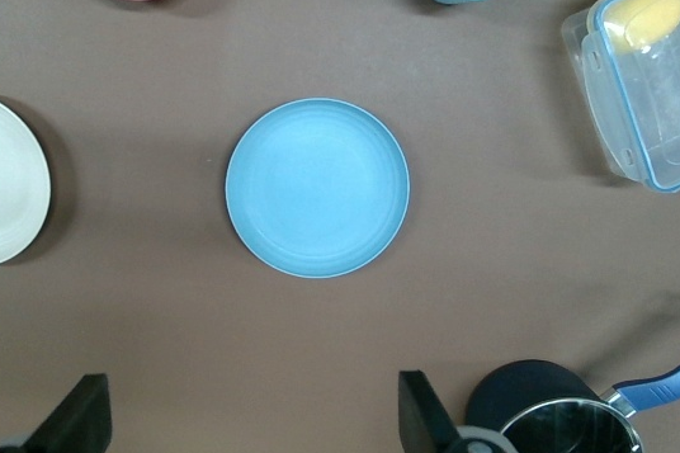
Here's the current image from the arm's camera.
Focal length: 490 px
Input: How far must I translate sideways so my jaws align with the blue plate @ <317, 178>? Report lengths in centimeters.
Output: 4.7cm right.
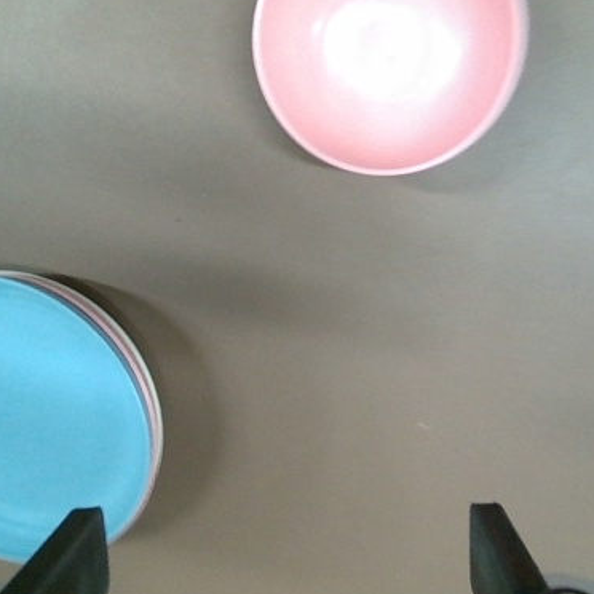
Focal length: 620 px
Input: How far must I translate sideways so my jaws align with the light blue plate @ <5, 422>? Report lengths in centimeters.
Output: 21.0cm left.
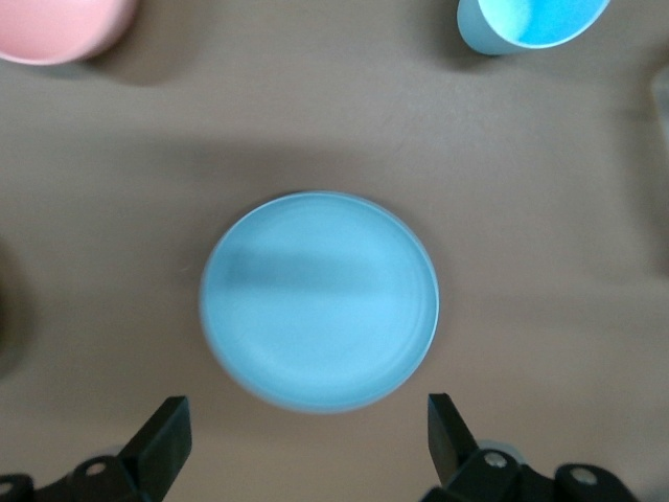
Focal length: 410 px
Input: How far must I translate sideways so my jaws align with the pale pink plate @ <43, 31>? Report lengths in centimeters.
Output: 20.3cm left.
